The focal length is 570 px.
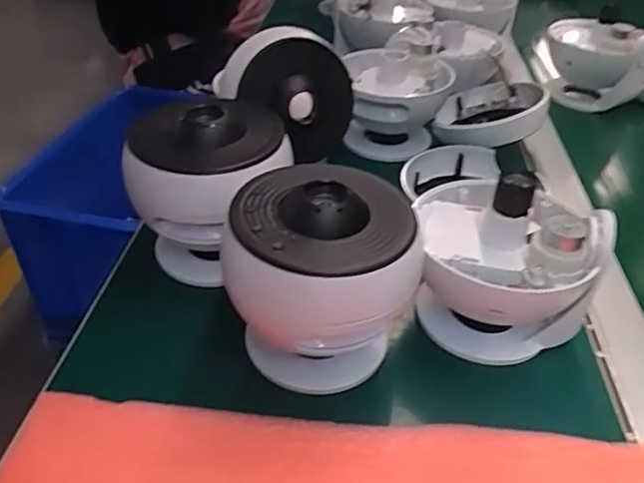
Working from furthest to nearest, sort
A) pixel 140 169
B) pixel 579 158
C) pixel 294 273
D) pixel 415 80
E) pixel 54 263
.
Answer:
pixel 54 263, pixel 579 158, pixel 415 80, pixel 140 169, pixel 294 273

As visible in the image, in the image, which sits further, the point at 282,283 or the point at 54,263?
the point at 54,263

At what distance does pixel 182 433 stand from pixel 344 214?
0.150 meters

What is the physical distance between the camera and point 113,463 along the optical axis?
0.298m

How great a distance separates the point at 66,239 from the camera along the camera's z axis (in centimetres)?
80.1

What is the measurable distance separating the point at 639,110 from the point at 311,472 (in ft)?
2.034

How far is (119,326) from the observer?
1.332 feet

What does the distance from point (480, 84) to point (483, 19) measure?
0.566 ft

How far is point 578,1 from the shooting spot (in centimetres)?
107.2

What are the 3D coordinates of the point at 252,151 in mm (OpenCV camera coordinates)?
(-45, -58, 368)

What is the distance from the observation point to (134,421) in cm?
32.0

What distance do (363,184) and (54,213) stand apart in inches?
22.62

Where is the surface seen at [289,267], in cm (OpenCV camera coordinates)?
(-1.6, 1.3, 28.3)

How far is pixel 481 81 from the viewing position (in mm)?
611

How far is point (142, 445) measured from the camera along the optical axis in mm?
306

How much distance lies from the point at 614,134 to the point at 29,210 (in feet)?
2.496

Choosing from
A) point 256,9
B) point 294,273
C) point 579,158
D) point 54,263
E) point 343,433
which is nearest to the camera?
point 294,273

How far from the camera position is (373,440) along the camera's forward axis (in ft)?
1.029

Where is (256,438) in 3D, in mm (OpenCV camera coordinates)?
(-36, 108, 312)

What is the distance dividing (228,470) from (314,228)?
134mm

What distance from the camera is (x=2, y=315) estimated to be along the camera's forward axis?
4.598ft

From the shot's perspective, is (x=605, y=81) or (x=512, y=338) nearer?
(x=512, y=338)

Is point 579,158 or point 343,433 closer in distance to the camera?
point 343,433
